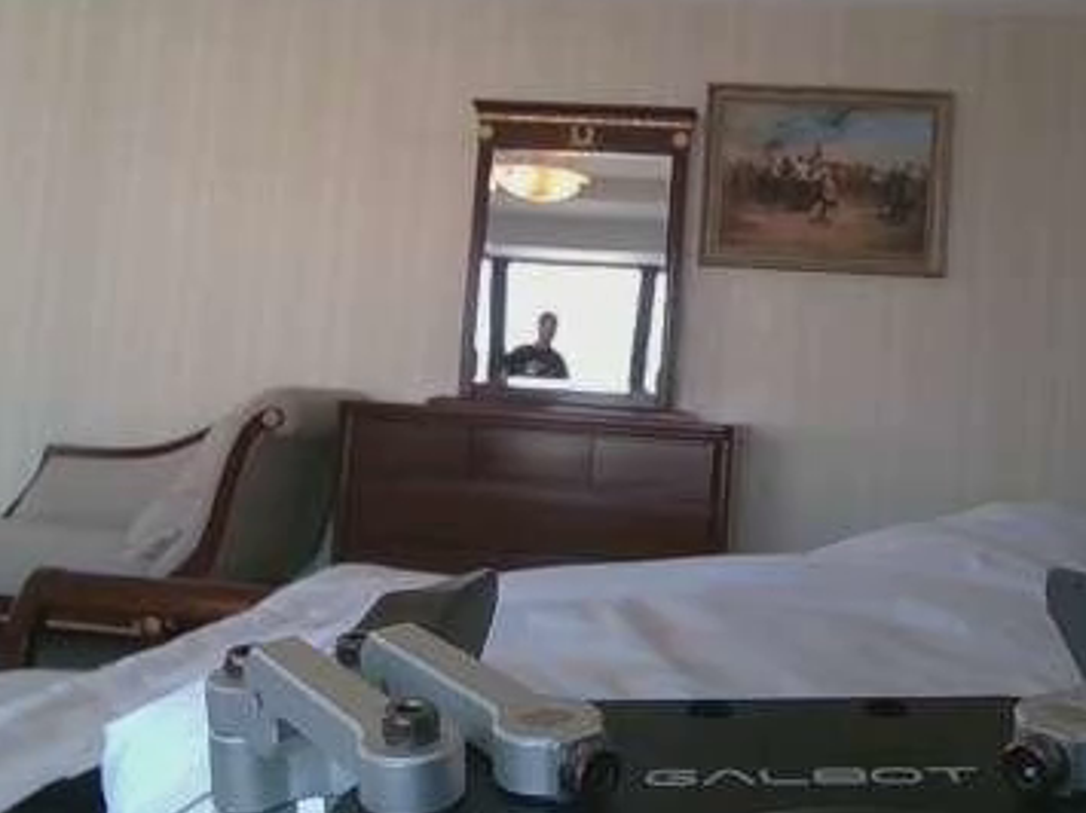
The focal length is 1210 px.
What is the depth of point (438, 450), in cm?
351.7
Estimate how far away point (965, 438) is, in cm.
385.8
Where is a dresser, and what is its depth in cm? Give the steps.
Pixel: (454, 484)
Edge pixels: (341, 479), (728, 501)
Apparent size = √((728 - 341)² + (501 - 479)²) = 388 px
Physical size ≈ 113.8 cm
Distance = focal length × physical size / apparent size = 1210 × 113.8 / 388 = 354.9 cm
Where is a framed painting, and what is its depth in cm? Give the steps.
Pixel: (821, 178)
Edge pixels: (704, 172), (946, 185)
Apparent size = √((946 - 704)² + (185 - 172)²) = 242 px
Physical size ≈ 78.7 cm
Distance = focal length × physical size / apparent size = 1210 × 78.7 / 242 = 393.5 cm
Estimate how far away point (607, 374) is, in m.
3.940
